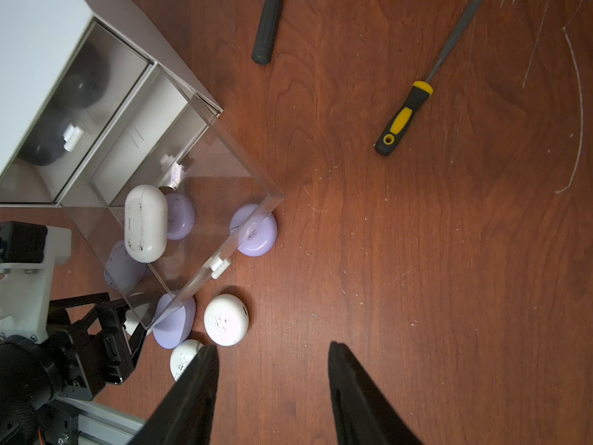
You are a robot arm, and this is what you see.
**So how far away from us is the point at (336, 121) in this picture in centimeters? Tell me briefly.**
24.2 cm from the camera.

**Compute the depth of the point at (534, 84) in camera coordinates. I need it in centimeters. Answer in a sentence.**
It's roughly 20.9 cm from the lens.

**Judging from the image, how far is the point at (423, 149) from the point at (141, 201) in centimeters? Answer in a sentence.**
I'd say 25.1 cm.

**What distance separates the point at (165, 211) from the camera in centimeters? Answer in a sentence.**
I'd estimate 22.1 cm.

**Nearer to camera: the point at (366, 175), or the point at (138, 83)? Answer in a sentence.**
I'd say the point at (138, 83).

**Tell me how far into the scene the point at (141, 201) sits, measured from the camera. I need it in centimeters. Tell me briefly.**
Somewhere near 20.8 cm.

**I want to know how far the point at (423, 149) is from the camera. I need it in centimeters. Tell me briefly.**
Roughly 22.7 cm from the viewpoint.

**What's the 3D distance the point at (534, 84) to the point at (366, 175) in centimeters? Answer in a sentence.**
They're about 13.7 cm apart.

